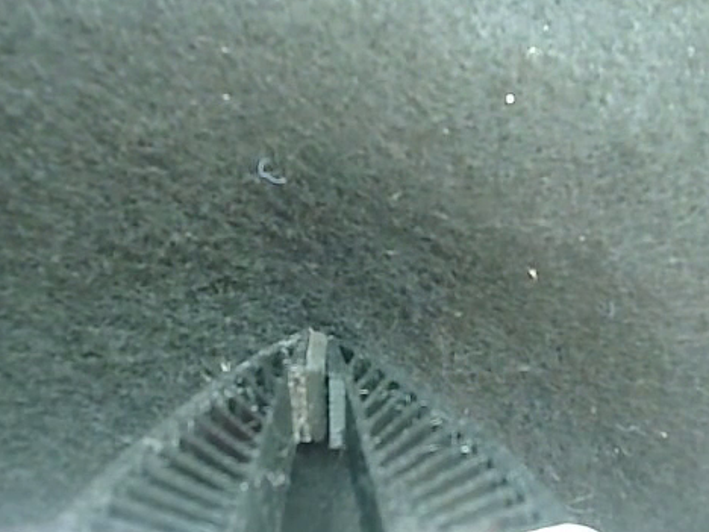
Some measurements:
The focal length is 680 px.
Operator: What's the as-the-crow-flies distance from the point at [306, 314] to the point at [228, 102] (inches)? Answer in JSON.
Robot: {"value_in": 1.7}
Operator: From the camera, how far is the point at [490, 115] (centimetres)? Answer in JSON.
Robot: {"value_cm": 13.1}
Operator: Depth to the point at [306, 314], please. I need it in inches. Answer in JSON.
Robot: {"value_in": 5.4}
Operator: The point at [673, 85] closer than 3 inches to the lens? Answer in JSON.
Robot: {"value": false}
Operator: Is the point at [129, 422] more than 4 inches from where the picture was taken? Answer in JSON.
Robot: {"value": true}
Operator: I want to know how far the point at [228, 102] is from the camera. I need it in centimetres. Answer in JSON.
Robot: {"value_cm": 12.8}
